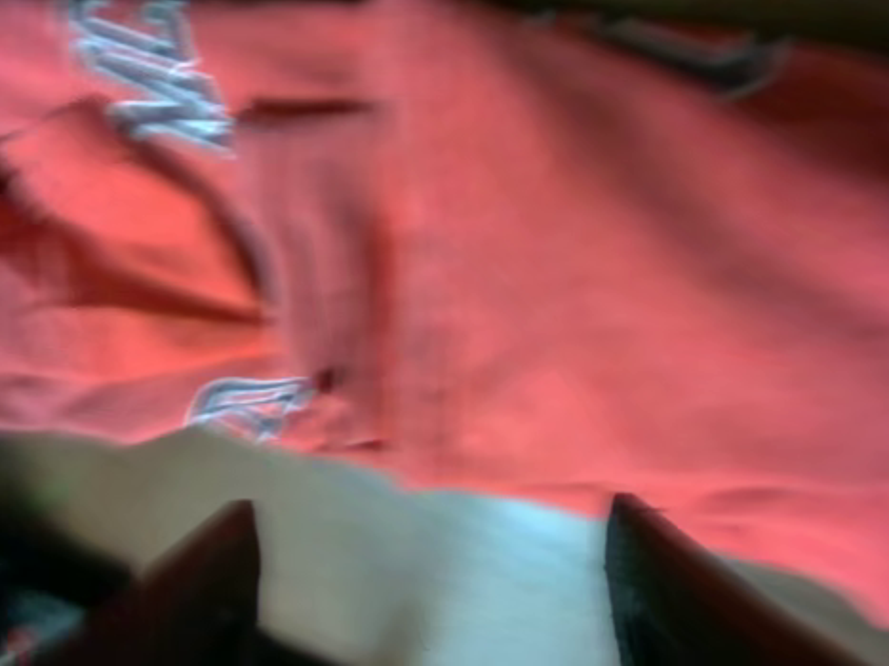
Going by the hand-eye camera, the hand must shift toward the shirt seen at [625, 248] up.
Compared with the jaws, the shirt seen at [625, 248] is off to the right.
Counting only the direction the gripper points, the shirt seen at [625, 248] is ahead of the jaw tips by 8.6 cm.
